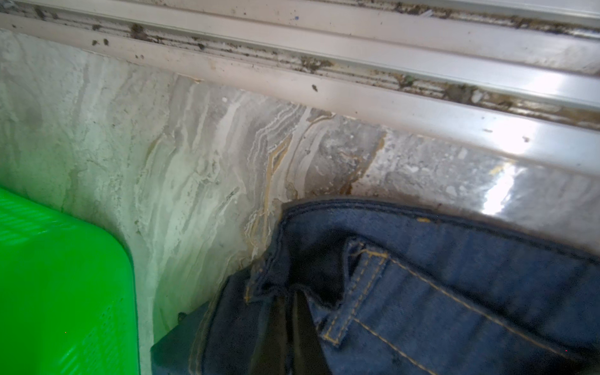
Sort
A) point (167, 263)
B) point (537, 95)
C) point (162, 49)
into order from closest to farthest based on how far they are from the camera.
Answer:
point (537, 95)
point (162, 49)
point (167, 263)

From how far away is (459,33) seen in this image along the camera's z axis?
12.1cm

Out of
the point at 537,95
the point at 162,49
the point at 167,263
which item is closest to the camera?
the point at 537,95

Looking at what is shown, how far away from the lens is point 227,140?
0.115m

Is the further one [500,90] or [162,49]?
[162,49]

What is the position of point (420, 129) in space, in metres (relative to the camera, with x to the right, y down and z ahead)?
(0.059, -0.027, 0.111)

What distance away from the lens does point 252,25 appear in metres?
0.114

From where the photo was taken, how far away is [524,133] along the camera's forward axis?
104 millimetres

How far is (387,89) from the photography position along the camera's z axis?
0.117 metres

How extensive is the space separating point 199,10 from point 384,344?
0.720 ft

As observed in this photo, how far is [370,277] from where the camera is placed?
108 millimetres

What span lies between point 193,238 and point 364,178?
0.113 metres

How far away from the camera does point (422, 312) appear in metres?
0.105

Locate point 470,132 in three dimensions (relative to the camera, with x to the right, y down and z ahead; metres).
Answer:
(0.081, -0.025, 0.108)

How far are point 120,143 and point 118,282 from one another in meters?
0.090

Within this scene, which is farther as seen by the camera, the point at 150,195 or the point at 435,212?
the point at 150,195

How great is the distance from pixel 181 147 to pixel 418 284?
0.463ft

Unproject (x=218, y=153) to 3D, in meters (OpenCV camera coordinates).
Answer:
(-0.047, -0.018, 0.118)

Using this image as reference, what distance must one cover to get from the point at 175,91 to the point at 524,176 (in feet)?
0.547

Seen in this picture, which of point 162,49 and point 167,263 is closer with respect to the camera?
point 162,49

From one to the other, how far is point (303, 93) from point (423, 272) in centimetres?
10.3

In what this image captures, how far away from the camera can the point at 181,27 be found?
0.121 m

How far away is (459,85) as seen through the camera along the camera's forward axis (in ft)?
0.357
